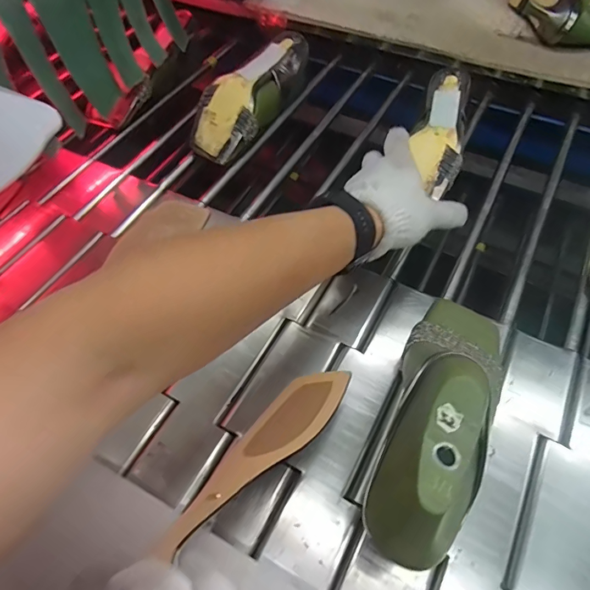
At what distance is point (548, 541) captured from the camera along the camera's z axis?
32.6cm

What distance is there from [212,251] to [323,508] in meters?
0.232

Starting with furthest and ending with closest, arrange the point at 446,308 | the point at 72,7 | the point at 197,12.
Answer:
the point at 197,12 → the point at 72,7 → the point at 446,308

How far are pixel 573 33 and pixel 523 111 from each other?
114 mm

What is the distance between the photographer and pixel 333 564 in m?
0.321

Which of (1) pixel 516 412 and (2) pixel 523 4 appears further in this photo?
(2) pixel 523 4

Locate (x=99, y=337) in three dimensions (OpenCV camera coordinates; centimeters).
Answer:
(-9.7, 2.1, 20.9)

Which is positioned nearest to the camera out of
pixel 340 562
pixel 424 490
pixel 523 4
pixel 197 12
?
pixel 424 490

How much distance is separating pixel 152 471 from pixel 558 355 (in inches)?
15.93

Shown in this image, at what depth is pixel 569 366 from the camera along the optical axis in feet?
1.323

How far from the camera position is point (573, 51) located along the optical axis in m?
0.608

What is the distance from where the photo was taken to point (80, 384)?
0.204 meters

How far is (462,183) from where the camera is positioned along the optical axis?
79.3cm

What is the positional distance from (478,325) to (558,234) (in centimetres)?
46.5

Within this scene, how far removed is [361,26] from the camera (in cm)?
69.5

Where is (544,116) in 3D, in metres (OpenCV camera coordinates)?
(0.376, -0.269, 0.636)

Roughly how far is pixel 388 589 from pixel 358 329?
8.65 inches

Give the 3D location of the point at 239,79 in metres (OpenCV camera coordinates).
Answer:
(-0.076, -0.294, 0.577)

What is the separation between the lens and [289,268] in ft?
0.961

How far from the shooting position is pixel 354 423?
37.7 centimetres

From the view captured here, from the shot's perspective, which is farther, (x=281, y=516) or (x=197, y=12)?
(x=197, y=12)

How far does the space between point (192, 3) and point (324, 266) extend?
0.590 m
